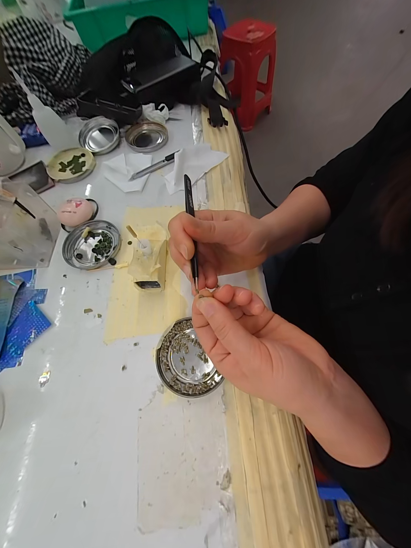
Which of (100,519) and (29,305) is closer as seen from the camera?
(100,519)

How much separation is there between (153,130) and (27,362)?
0.432 meters

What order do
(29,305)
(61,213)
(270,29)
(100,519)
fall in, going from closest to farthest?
(100,519) < (29,305) < (61,213) < (270,29)

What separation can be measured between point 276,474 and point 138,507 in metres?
0.127

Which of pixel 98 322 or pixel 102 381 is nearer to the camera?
pixel 102 381

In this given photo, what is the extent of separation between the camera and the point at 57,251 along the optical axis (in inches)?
11.27

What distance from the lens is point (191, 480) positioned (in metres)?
0.181

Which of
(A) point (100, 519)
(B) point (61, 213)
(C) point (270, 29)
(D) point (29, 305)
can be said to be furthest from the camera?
(C) point (270, 29)

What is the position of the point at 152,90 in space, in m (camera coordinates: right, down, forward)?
(-0.102, -0.358, 0.384)

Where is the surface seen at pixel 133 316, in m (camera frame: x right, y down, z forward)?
(-0.089, 0.053, 0.243)

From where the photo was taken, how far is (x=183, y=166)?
0.318 m

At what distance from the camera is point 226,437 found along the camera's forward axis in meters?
0.192

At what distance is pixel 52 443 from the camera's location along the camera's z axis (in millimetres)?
198

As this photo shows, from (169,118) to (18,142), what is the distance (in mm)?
271

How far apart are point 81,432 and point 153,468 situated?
0.266ft

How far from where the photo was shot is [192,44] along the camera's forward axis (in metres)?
0.445

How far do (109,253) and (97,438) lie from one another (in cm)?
21.1

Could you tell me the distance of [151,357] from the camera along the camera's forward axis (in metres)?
0.224

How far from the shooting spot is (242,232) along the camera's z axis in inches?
7.21

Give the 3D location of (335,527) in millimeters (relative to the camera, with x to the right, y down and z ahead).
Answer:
(230, 447, 348)

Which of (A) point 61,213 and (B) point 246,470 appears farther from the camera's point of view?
(A) point 61,213

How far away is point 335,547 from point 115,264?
579 millimetres

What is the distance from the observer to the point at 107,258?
0.899 feet
